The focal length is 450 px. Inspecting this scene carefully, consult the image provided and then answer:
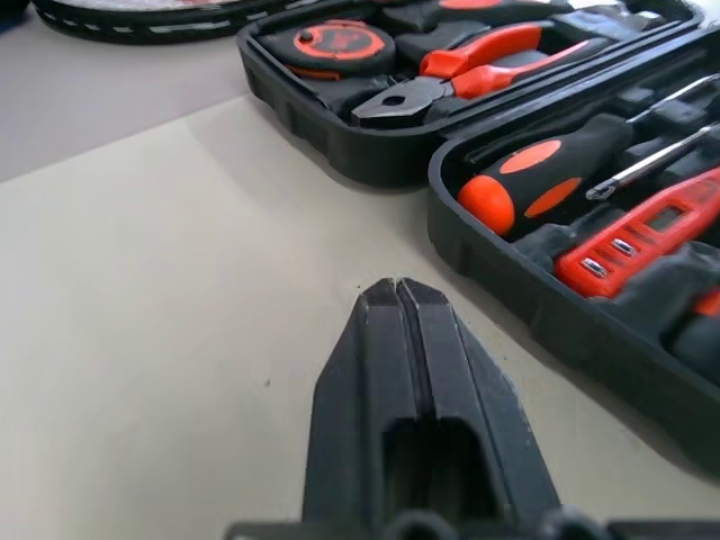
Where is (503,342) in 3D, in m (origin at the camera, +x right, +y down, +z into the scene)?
(0.043, 0.022, 0.134)

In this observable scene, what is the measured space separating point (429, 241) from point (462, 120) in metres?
0.048

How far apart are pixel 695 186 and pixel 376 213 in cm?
11.1

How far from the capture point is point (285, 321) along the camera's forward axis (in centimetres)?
13.6

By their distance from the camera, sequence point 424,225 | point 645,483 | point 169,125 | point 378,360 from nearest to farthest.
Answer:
point 378,360, point 645,483, point 424,225, point 169,125

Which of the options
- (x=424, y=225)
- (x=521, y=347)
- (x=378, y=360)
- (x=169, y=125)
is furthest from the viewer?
(x=169, y=125)

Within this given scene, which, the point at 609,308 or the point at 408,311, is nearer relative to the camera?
the point at 408,311

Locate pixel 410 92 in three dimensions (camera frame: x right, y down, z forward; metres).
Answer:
(0.021, -0.075, 0.189)

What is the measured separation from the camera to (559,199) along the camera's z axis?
0.154m

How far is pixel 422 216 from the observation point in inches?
6.68

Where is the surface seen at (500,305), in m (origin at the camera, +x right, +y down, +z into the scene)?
(0.045, 0.012, 0.143)

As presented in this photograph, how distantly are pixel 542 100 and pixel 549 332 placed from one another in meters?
0.100

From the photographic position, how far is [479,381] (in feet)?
0.210

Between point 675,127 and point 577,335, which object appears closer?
point 577,335

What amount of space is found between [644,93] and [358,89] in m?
0.125

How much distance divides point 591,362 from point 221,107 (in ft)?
0.643

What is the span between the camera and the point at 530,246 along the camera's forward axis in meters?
0.128

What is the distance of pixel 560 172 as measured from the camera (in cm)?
15.2

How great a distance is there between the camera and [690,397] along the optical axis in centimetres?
9.9

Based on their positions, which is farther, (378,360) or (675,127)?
(675,127)

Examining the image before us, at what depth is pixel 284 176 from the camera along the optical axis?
0.609ft

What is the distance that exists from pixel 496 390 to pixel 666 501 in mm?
75

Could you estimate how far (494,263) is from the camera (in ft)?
0.427
